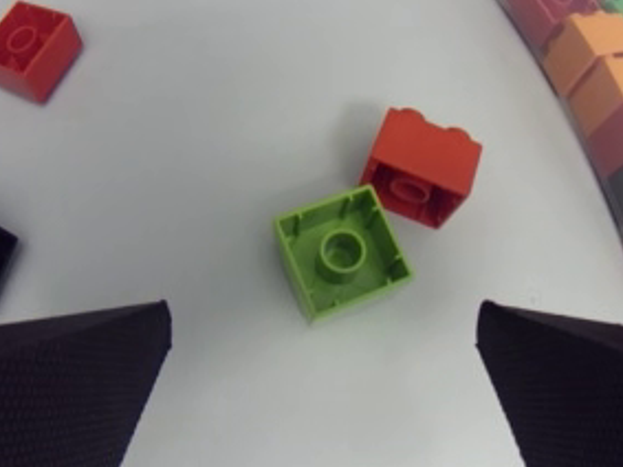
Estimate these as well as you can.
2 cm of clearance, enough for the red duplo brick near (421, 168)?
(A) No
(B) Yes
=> A
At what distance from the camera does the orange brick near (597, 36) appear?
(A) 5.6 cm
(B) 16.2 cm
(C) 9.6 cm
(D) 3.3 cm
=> B
